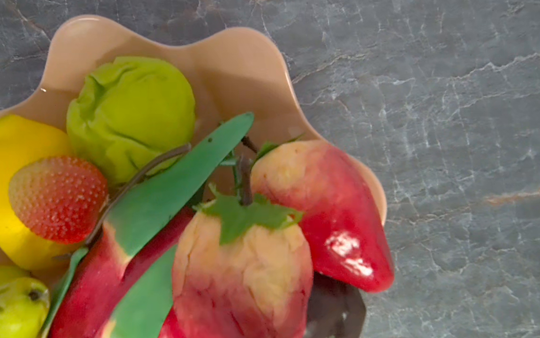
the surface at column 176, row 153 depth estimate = 13.8 centimetres
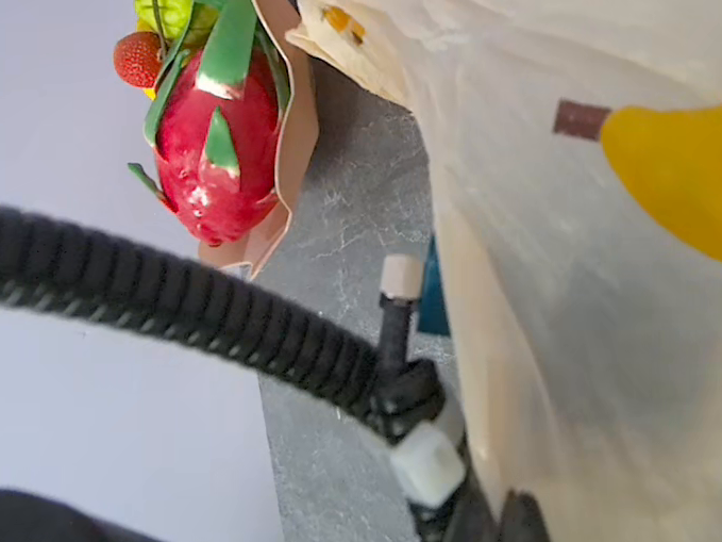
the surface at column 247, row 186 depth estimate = 48.6 centimetres
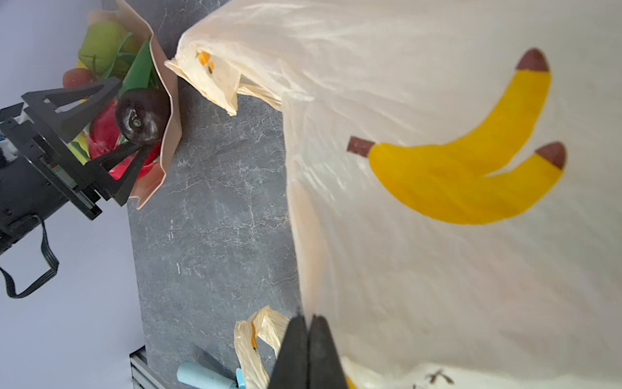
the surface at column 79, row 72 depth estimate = 40.0 centimetres
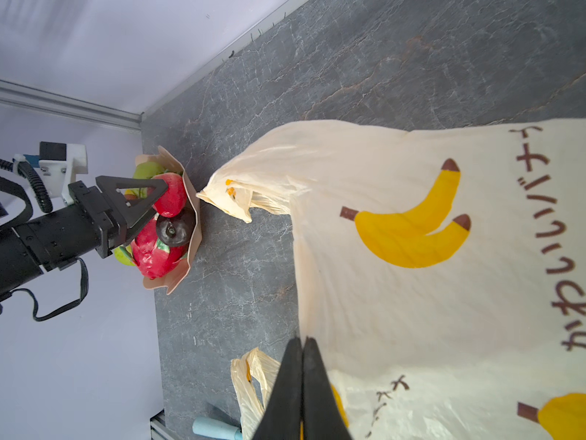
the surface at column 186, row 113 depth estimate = 49.4 centimetres
